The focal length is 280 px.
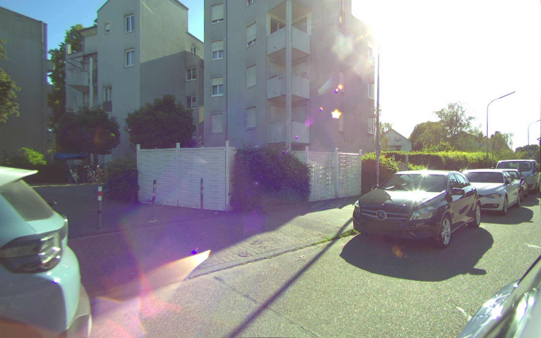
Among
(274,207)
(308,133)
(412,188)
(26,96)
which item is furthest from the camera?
(26,96)

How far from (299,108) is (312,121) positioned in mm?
1474

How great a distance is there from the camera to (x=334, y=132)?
1911 cm

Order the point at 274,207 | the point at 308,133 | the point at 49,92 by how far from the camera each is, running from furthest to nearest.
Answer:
the point at 49,92 > the point at 308,133 > the point at 274,207

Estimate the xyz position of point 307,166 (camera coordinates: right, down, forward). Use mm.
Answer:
(1443, 18, 9828)

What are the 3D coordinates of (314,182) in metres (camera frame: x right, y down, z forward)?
(1.81, 0.61, 10.63)

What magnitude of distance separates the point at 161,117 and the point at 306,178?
9.06 m

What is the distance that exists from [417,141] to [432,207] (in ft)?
254

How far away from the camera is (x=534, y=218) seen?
790cm

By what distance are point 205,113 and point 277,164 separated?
1451 cm

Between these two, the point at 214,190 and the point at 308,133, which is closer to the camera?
the point at 214,190

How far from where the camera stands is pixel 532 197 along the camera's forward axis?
1302 centimetres

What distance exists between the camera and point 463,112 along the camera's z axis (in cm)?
5118

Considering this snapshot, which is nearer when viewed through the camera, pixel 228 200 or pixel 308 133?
pixel 228 200

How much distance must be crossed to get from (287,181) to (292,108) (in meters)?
10.7

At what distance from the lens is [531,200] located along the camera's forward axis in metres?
11.9

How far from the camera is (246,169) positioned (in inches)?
317

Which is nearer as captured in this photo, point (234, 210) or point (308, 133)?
point (234, 210)

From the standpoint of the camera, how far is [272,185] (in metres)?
8.69

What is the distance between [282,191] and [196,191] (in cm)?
271

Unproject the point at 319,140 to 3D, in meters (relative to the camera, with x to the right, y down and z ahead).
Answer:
(3.40, -1.55, 18.07)

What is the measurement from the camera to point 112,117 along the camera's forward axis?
77.8ft

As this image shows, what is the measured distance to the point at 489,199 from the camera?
8.72 m
